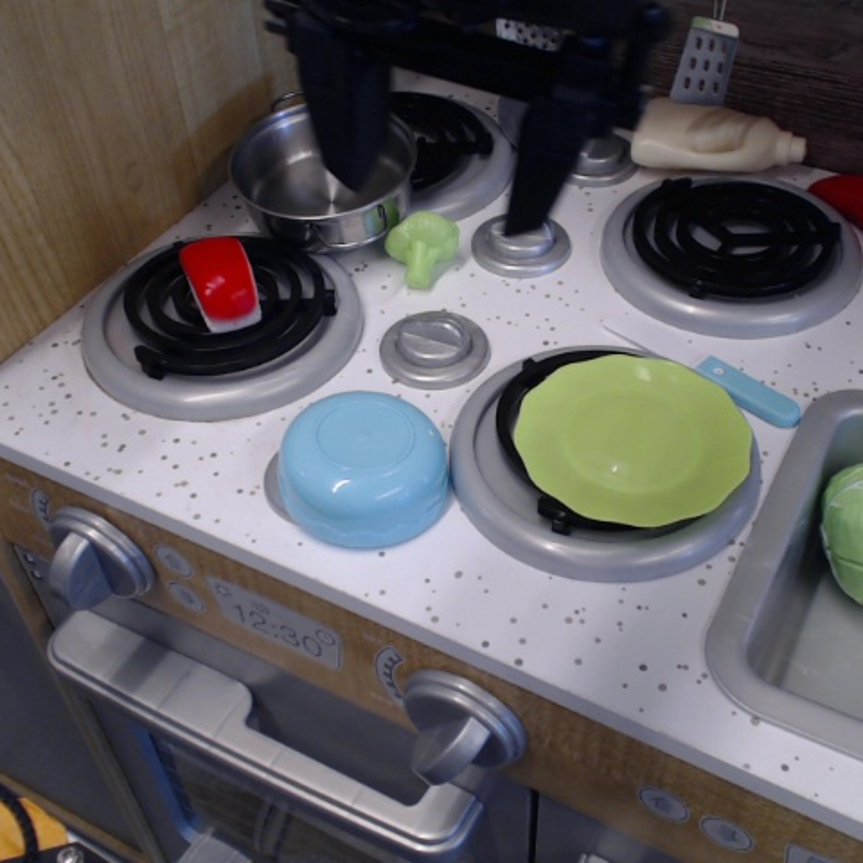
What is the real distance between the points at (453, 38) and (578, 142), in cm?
4.2
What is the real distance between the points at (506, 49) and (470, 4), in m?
0.023
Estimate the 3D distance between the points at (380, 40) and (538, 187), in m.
0.055
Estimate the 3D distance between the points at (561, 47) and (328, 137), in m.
0.068
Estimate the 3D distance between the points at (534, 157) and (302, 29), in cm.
6.6
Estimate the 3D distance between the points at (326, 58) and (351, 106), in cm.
2.0
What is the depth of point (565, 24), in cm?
25.8
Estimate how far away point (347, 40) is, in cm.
27.7
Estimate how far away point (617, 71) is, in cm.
27.0
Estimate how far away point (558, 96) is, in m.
0.266
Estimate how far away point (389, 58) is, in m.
0.283
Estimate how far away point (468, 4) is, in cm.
25.7
